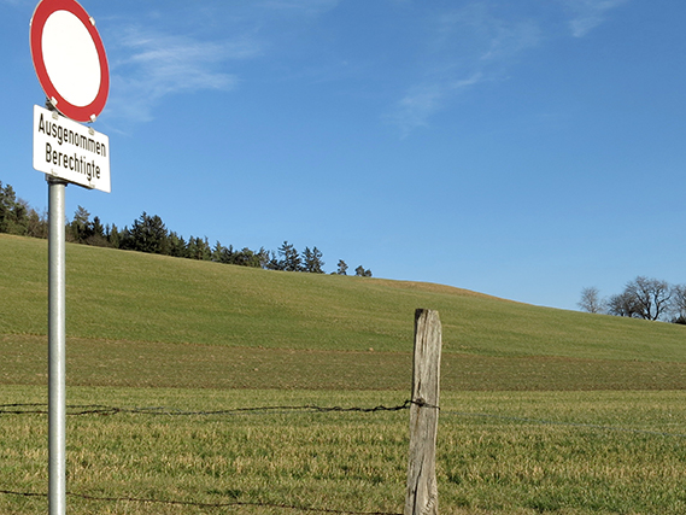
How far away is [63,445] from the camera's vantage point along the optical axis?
364cm

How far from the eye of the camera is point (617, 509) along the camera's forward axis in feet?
23.6

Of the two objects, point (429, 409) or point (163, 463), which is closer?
point (429, 409)

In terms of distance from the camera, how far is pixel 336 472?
899cm

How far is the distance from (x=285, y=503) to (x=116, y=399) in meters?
13.3

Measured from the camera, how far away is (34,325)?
43.0 meters

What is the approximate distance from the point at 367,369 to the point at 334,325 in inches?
763

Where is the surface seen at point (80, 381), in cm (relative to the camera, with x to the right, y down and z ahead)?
(-961, 454, 2700)

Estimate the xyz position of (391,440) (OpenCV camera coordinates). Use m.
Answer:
(0.77, 2.93, 11.82)

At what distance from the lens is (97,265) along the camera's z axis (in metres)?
67.9

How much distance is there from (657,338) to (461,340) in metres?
31.6

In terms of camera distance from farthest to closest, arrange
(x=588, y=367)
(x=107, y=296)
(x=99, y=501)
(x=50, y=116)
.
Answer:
(x=107, y=296) > (x=588, y=367) > (x=99, y=501) > (x=50, y=116)

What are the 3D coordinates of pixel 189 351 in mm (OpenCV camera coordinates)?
(-8519, 5232, 41053)

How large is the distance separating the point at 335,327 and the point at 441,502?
48384 millimetres

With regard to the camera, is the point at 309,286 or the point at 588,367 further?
the point at 309,286

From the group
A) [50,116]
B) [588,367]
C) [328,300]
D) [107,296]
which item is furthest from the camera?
[328,300]

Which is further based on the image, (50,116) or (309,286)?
(309,286)

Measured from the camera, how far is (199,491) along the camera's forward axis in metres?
7.34

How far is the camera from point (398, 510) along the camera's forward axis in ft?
22.1

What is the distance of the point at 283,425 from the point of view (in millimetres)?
13943

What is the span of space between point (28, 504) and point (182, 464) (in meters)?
2.92

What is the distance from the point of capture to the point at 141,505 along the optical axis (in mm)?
6313

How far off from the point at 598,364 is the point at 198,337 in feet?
87.0
